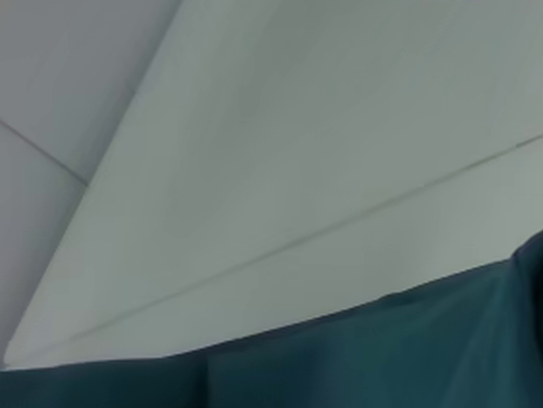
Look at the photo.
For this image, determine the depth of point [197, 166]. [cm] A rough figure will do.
Depth: 88 centimeters.
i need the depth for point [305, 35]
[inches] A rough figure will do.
The depth is 34 inches.
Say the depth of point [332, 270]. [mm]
Looks like 604 millimeters.
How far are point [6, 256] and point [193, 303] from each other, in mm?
Looks like 374 millimeters.
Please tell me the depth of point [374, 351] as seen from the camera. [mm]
The depth is 507 millimeters.
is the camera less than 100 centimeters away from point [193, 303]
Yes.
